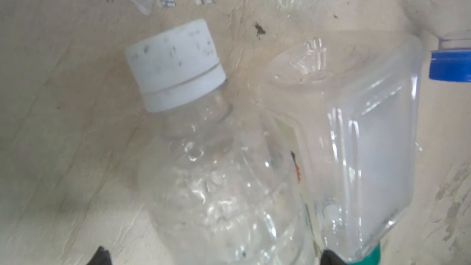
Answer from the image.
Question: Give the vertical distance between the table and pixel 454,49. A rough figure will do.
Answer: Measured up from the table, pixel 454,49 is at 32 mm.

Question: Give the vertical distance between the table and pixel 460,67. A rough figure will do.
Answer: Measured up from the table, pixel 460,67 is at 37 mm.

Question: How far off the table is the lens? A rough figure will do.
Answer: The camera is 120 mm above the table.

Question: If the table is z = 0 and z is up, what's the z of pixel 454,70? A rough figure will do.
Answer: Pixel 454,70 is 35 mm above the table.

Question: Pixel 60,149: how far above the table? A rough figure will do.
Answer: Measured up from the table, pixel 60,149 is at 0 mm.

